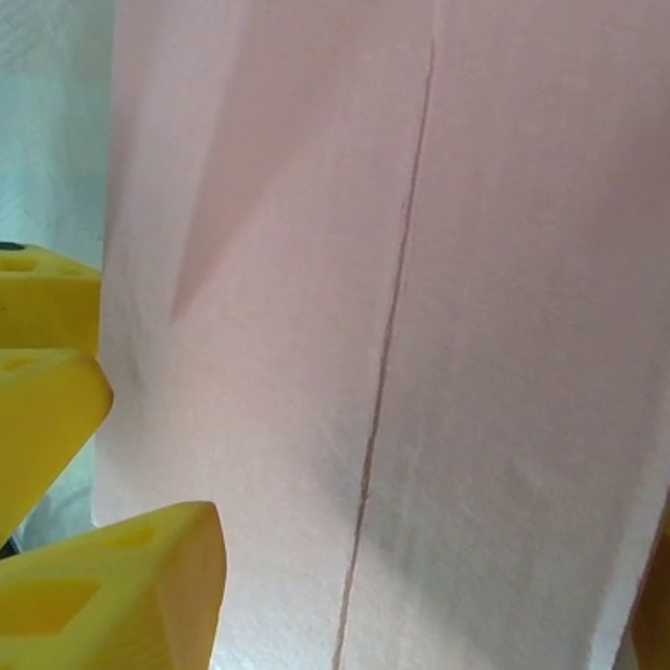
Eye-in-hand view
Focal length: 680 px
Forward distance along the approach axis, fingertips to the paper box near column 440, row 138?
0.015 m.

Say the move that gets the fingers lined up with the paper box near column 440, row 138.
Right 0.002 m, up 0.052 m.

